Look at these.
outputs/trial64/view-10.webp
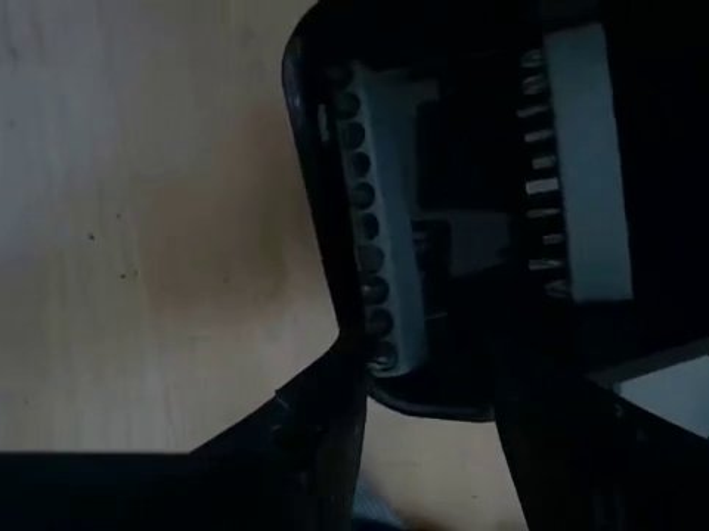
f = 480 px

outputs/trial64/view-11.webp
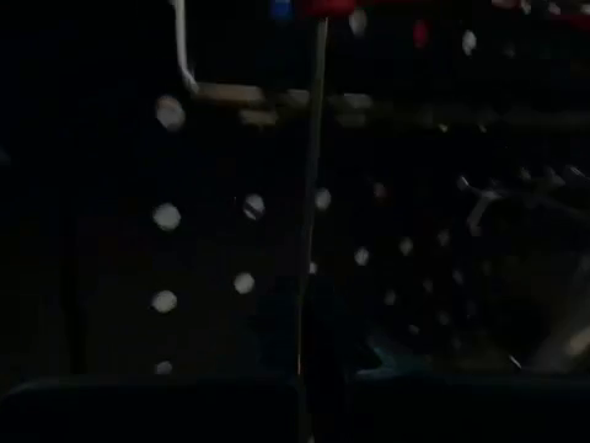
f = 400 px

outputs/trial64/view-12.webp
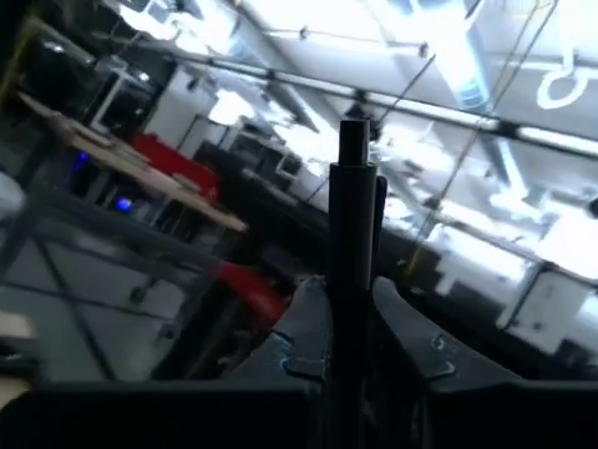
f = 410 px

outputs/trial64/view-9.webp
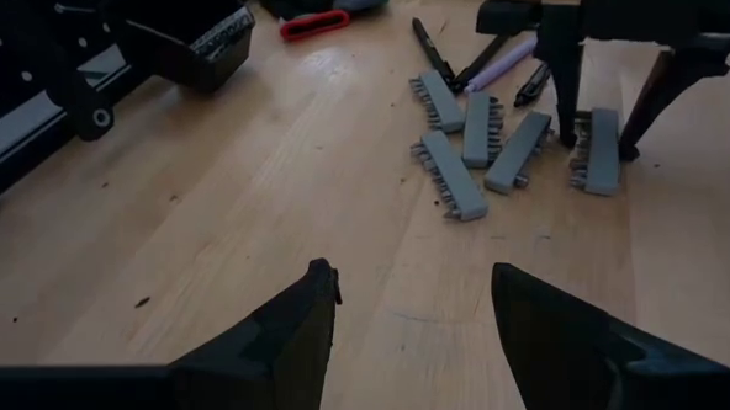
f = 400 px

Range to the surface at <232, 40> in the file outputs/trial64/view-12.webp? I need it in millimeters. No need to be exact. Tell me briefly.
4231 millimetres, roughly.
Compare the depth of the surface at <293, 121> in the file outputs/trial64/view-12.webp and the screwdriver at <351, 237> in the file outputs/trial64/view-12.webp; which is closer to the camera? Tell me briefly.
the screwdriver at <351, 237> in the file outputs/trial64/view-12.webp
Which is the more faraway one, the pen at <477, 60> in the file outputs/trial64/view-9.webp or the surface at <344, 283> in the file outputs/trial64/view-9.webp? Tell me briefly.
The pen at <477, 60> in the file outputs/trial64/view-9.webp, I'd say.
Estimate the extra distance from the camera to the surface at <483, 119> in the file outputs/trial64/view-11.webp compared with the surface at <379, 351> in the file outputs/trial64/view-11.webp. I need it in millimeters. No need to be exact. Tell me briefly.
By about 135 millimetres.
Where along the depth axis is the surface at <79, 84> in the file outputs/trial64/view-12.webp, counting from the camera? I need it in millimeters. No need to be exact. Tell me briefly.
It's roughly 3974 millimetres from the lens.
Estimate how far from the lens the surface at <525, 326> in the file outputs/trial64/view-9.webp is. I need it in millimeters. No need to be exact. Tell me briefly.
The depth is 84 millimetres.
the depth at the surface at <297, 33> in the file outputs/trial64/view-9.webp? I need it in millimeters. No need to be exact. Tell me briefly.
The depth is 466 millimetres.
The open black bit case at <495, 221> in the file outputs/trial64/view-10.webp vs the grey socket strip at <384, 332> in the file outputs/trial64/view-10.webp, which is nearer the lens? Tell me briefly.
The grey socket strip is closer.
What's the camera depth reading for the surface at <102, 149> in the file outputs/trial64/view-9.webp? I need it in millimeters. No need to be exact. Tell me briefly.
364 millimetres, roughly.
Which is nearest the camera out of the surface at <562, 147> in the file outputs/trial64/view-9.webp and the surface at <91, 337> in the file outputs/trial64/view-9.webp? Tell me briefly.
The surface at <91, 337> in the file outputs/trial64/view-9.webp is closer to the camera.
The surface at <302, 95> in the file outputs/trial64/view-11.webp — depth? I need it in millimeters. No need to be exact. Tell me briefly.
The depth is 133 millimetres.
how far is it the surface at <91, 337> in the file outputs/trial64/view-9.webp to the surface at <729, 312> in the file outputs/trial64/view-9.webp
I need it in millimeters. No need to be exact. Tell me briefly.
About 342 millimetres.
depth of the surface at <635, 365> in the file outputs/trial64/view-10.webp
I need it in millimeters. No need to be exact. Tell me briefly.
Approximately 118 millimetres.
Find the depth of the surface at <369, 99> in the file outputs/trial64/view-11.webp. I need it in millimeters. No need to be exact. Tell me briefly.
152 millimetres or so.
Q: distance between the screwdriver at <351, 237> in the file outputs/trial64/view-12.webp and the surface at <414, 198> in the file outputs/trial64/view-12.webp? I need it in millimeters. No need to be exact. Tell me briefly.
The distance is about 4161 millimetres.
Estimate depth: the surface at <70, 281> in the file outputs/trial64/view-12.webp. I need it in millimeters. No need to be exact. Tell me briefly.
It's roughly 2864 millimetres from the lens.
